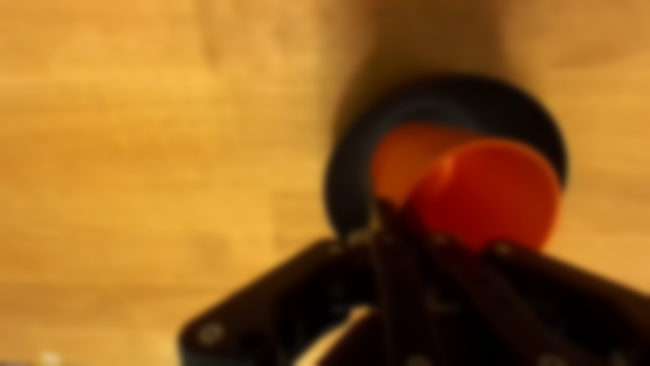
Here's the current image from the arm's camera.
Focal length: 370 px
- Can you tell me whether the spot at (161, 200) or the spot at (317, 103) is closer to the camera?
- the spot at (317, 103)
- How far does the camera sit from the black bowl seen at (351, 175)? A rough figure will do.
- about 30 cm
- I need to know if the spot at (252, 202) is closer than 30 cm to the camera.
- no
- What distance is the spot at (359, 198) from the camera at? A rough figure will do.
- about 31 cm
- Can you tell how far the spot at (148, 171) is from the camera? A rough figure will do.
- about 35 cm
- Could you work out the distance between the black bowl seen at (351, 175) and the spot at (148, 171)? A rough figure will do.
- about 19 cm
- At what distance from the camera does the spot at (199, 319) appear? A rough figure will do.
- about 9 cm
